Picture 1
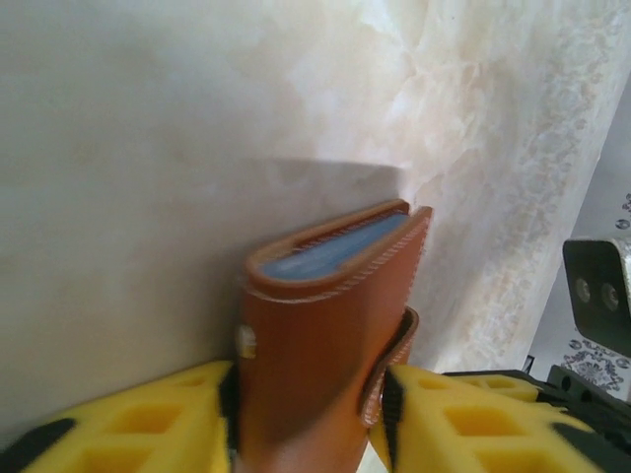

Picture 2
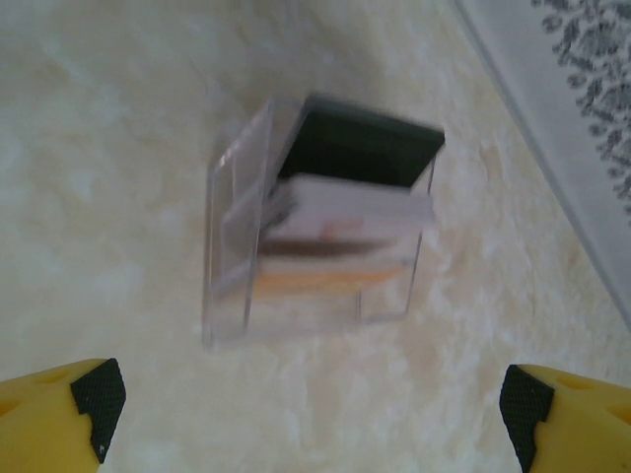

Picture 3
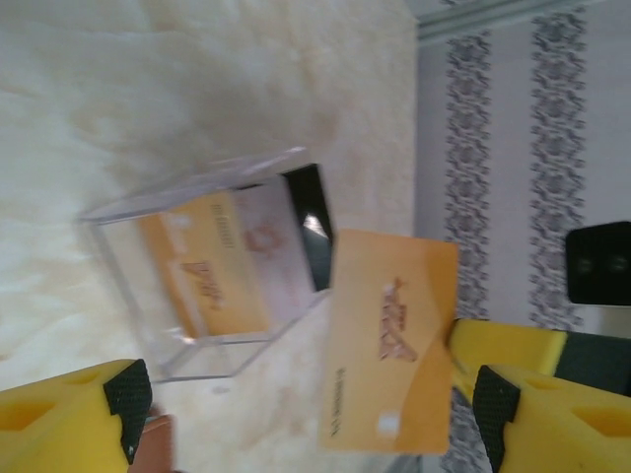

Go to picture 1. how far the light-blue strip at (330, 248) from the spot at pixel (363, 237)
0.5 inches.
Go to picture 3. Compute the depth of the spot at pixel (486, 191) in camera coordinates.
25.7 inches.
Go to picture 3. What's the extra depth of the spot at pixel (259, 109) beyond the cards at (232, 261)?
3.7 inches.
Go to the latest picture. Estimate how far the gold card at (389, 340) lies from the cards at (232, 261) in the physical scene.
3.8 inches.
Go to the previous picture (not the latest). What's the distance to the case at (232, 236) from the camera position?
8.2 inches.
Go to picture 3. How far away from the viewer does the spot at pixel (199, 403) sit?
10.0 inches.
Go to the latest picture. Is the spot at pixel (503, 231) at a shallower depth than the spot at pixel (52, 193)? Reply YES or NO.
NO.
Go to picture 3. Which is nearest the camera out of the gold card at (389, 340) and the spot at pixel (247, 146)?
The gold card at (389, 340).
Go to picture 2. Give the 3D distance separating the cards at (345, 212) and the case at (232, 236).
2.8 inches.
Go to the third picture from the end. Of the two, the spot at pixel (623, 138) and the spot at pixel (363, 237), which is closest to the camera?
The spot at pixel (363, 237).
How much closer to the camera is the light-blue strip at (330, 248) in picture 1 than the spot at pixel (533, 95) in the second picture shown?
11.0 inches.
